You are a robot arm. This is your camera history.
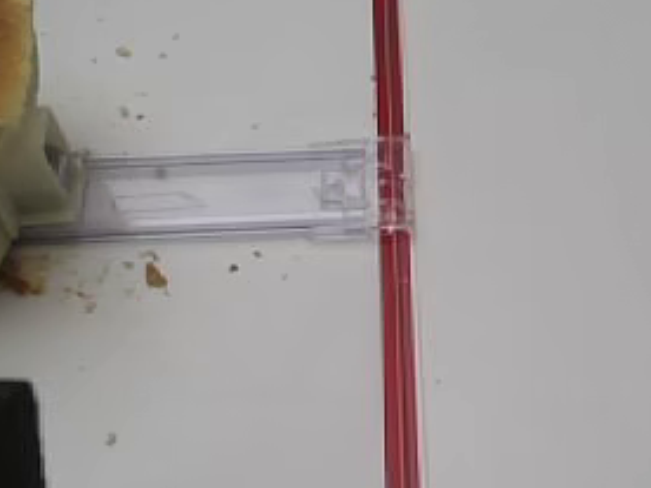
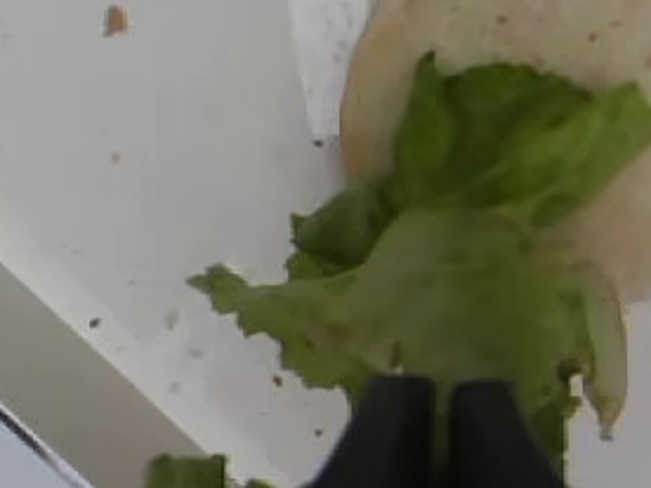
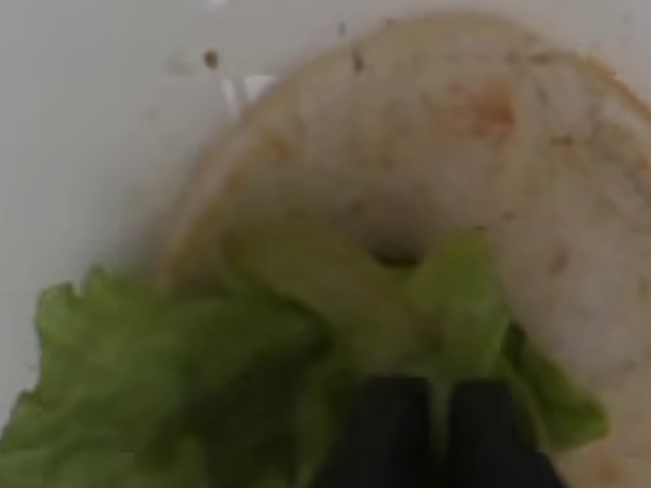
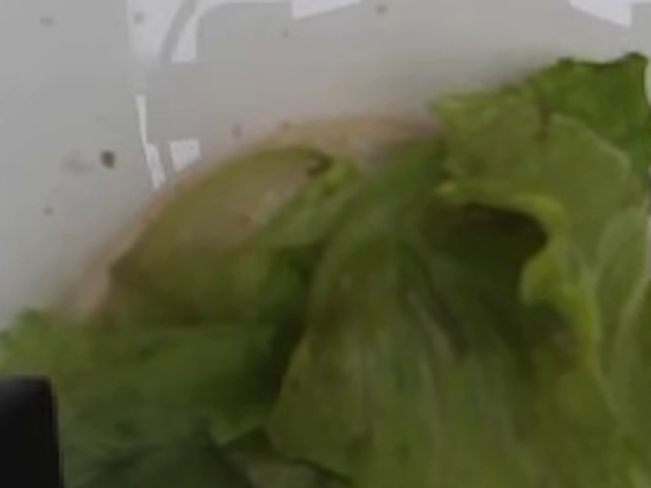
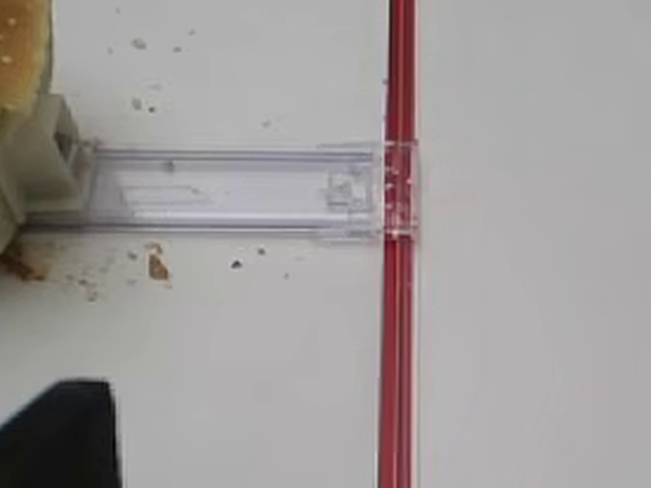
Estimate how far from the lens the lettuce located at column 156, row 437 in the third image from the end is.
15.6 centimeters.

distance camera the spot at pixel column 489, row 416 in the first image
Maybe 35.8 centimeters.

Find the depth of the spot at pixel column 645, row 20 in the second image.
The camera is 20.5 centimeters from the spot at pixel column 645, row 20 in the second image.

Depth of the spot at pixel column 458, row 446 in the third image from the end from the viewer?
The camera is 10.3 centimeters from the spot at pixel column 458, row 446 in the third image from the end.

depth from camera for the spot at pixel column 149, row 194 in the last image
About 41.1 centimeters.

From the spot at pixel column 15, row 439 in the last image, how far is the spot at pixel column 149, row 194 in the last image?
Straight line: 30.8 centimeters.

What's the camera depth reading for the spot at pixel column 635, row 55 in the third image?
Looks like 15.8 centimeters.

